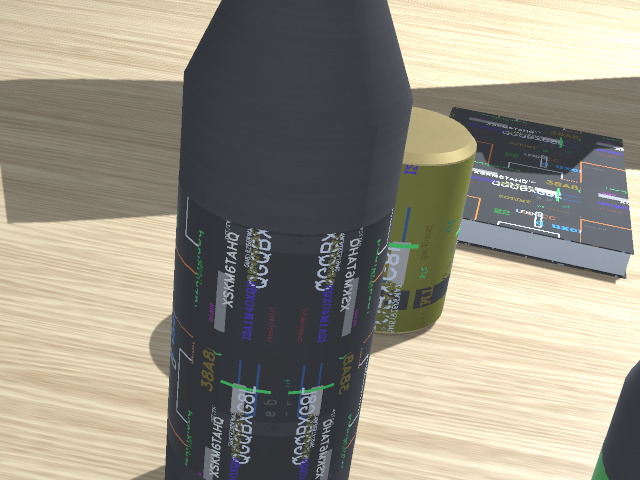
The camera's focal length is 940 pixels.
range to the book @ x=547, y=194 - 26 in.
line length the book @ x=547, y=194 to the point at x=189, y=335 - 16 in.
more distant of the point at x=174, y=417 / the point at x=443, y=94 - The point at x=443, y=94.
depth reading for the point at x=189, y=335 - 13 in.
the point at x=1, y=421 distance to camera - 17 in.
depth order the point at x=247, y=190 vs the point at x=435, y=312 - farther - The point at x=435, y=312.
camera depth of the point at x=325, y=250 - 12 in.
the point at x=247, y=190 to the point at x=1, y=421 straight line - 8 in.
